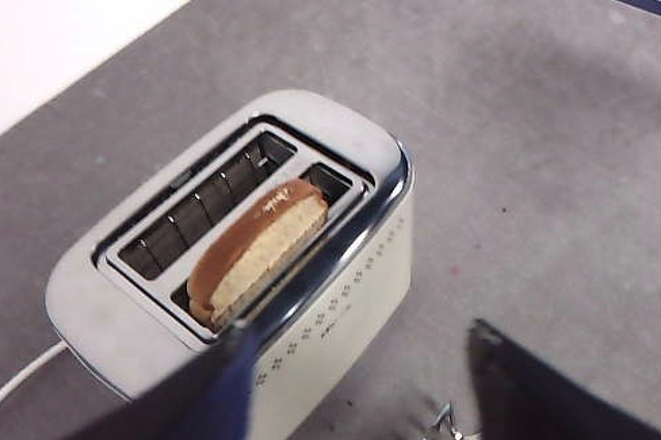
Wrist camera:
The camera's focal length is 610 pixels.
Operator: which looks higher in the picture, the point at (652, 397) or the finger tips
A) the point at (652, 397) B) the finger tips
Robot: B
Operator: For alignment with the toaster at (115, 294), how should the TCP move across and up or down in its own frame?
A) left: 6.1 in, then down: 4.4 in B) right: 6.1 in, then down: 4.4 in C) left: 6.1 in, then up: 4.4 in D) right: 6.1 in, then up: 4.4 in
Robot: A
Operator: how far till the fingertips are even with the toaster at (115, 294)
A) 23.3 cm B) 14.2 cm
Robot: A
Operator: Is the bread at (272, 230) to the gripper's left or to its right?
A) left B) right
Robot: A
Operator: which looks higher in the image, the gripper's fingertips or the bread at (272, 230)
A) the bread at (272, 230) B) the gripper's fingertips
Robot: A
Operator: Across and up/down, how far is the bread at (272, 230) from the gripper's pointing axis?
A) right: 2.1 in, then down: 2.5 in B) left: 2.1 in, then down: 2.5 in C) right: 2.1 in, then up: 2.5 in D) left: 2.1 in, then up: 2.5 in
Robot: B
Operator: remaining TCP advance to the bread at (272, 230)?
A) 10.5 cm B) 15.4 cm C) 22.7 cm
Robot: C
